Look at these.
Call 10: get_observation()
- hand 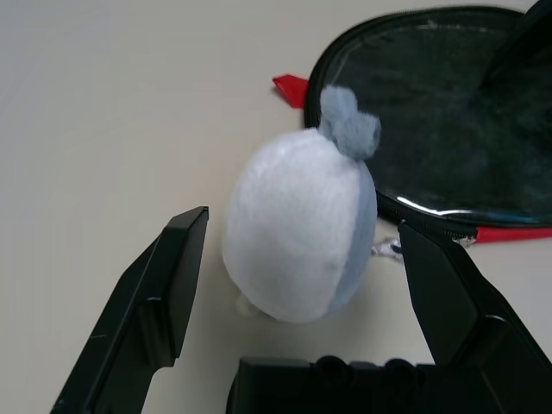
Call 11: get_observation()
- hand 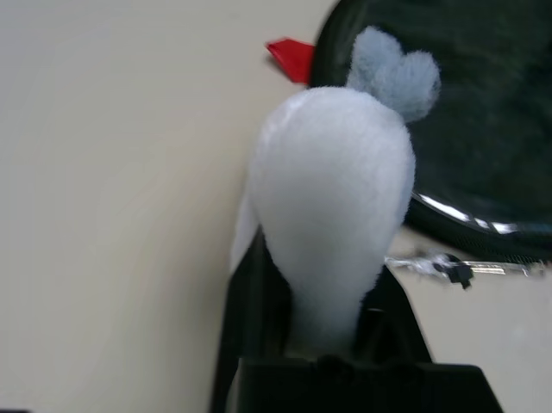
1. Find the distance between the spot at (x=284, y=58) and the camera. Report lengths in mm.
Approximately 197 millimeters
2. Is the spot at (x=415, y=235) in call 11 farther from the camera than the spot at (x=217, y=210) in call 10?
No
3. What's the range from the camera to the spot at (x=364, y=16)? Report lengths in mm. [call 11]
Approximately 200 millimeters
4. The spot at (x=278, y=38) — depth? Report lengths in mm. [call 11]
Approximately 201 millimeters
